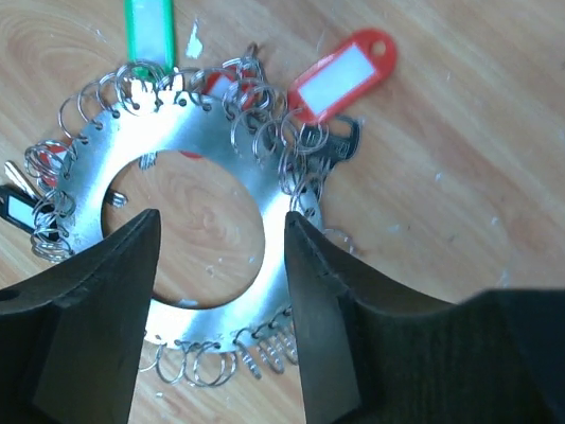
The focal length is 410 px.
(1) After releasing the red tag @ (339, 76), which way in the camera image should the wrist move to get to the green tag @ (147, 21), right or left?
Solution: Left
(2) Pushing it toward the image centre, which direction does the green tag @ (147, 21) go: right or left?
Solution: Right
